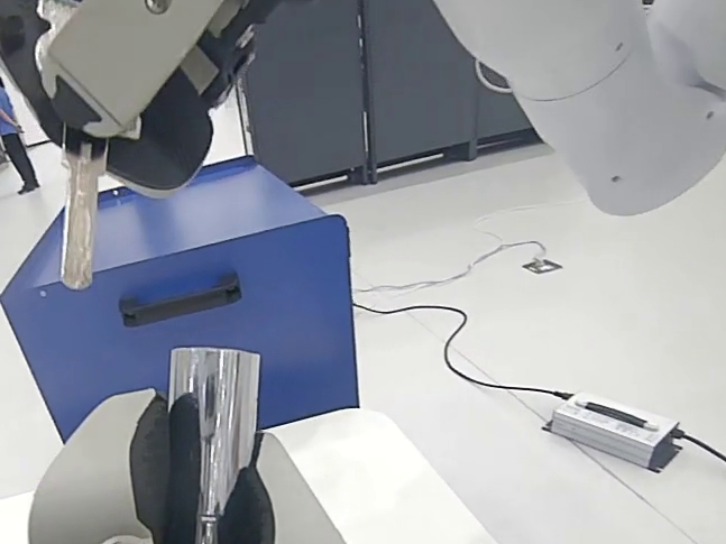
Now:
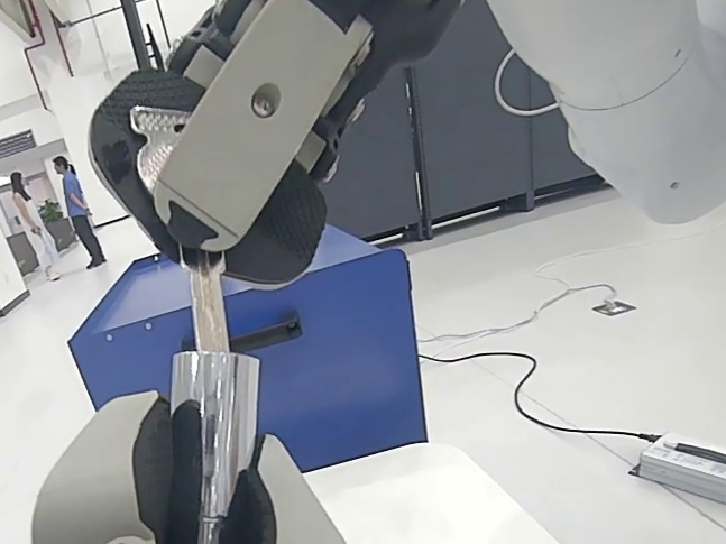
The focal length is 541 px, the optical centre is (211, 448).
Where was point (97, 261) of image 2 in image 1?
[29, 186]
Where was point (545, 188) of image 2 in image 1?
[488, 138]
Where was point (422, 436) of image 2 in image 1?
[354, 400]
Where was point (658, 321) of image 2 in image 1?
[582, 283]
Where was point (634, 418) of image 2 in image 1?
[551, 377]
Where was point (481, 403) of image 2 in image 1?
[413, 357]
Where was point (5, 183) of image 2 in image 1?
out of view
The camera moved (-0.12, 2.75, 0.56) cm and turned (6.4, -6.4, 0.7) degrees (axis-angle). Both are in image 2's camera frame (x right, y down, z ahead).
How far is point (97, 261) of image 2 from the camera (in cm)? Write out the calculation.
Same point in image 1: (29, 186)
Lens distortion: small
Corrected for the turn = (29, 186) rotated by (-6.4, 6.4, -0.7) degrees = (98, 265)
Parallax in y = 265 − 261 = 4 px, too small to triangulate
Depth ≈ 650.4 cm
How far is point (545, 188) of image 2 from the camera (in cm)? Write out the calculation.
Same point in image 1: (488, 138)
Lens distortion: too large to triangulate
Depth ≈ 383.4 cm
